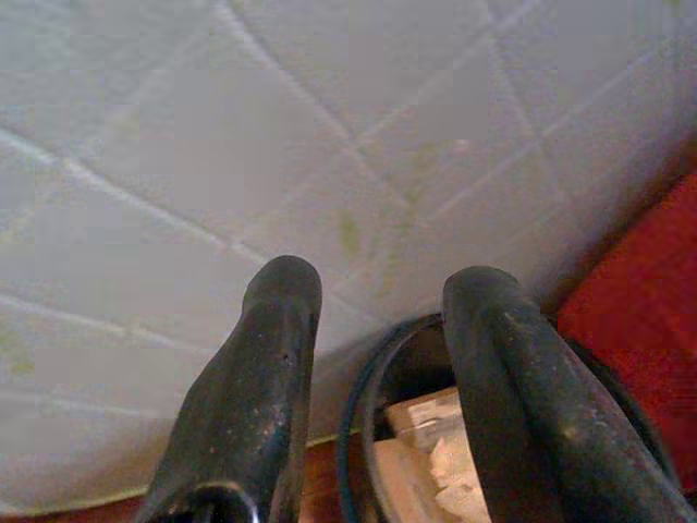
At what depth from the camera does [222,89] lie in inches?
8.73

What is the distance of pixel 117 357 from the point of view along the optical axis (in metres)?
0.357

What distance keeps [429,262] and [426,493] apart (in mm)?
259

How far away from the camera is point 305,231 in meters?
0.316

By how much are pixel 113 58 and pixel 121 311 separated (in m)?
0.186

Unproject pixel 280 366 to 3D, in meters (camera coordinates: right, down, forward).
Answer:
(-0.010, 0.015, 0.064)

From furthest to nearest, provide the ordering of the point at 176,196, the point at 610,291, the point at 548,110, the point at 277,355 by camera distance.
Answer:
1. the point at 610,291
2. the point at 548,110
3. the point at 176,196
4. the point at 277,355

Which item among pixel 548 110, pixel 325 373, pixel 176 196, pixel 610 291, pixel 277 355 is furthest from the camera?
pixel 325 373

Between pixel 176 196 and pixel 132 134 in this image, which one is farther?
pixel 176 196

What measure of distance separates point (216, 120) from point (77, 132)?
0.217ft

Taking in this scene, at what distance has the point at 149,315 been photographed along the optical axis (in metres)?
0.331

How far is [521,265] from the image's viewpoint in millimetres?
456

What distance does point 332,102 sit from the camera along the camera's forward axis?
0.810 ft

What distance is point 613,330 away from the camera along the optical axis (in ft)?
1.387

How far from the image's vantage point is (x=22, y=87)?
0.194m

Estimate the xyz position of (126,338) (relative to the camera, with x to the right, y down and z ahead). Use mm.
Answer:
(-173, 57, 343)

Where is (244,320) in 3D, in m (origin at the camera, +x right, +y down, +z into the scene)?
(-0.018, 0.010, 0.074)

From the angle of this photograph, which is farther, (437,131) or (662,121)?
(662,121)

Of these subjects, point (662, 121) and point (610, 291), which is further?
point (610, 291)

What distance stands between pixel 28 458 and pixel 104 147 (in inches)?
14.85

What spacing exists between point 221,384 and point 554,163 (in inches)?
13.98

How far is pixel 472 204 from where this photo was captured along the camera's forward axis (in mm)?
355

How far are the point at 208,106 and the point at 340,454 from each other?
323 mm
